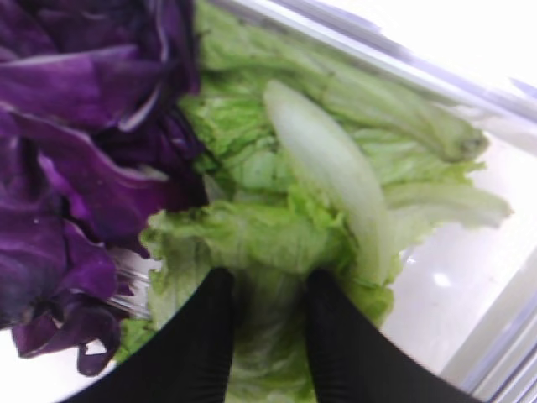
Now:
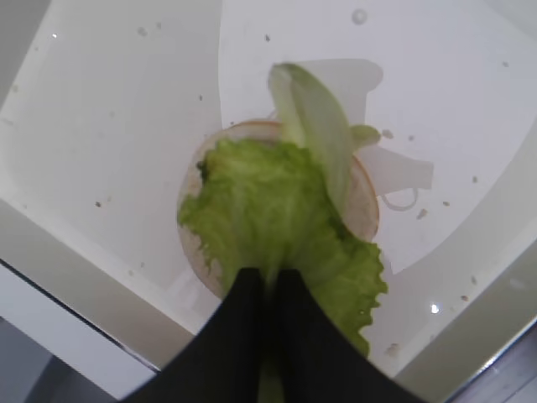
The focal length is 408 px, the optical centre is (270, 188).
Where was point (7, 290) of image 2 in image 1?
out of view
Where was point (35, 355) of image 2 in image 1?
out of view
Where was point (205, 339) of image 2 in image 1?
on the gripper
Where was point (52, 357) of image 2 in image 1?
out of view
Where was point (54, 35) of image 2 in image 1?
out of view
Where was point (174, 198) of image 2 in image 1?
out of view
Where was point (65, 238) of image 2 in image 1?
out of view
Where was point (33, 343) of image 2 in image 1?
out of view
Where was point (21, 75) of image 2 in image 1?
out of view
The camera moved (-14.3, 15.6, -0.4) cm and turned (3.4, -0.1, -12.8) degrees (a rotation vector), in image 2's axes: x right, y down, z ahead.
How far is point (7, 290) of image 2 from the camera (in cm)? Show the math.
Match in image 1: out of view, so can't triangulate
Depth by eye ≈ 23.2 cm
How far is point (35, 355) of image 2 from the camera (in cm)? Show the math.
Match in image 1: out of view, so can't triangulate
Depth by eye ≈ 27.8 cm
